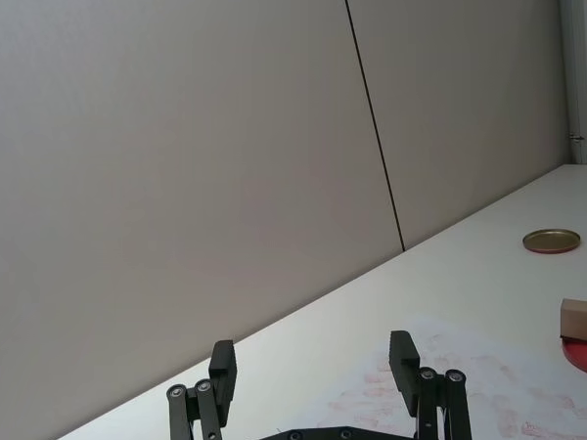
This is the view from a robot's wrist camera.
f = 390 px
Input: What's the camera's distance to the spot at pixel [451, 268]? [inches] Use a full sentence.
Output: Along the camera's viewing axis, the spot at pixel [451, 268] is 20.9 inches out.
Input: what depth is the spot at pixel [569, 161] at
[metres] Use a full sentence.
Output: Seen from the camera, the spot at pixel [569, 161] lies at a depth of 0.798 metres.
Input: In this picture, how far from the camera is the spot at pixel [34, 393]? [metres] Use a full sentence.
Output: The depth of the spot at pixel [34, 393] is 0.403 metres.
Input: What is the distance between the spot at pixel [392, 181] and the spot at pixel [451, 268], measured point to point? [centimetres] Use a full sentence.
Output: Going straight from the spot at pixel [392, 181] to the spot at pixel [451, 268] covers 15.5 centimetres.
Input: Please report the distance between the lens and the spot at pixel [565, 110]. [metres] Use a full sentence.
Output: The distance between the lens and the spot at pixel [565, 110] is 0.767 metres.
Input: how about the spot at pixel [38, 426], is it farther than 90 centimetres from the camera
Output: no
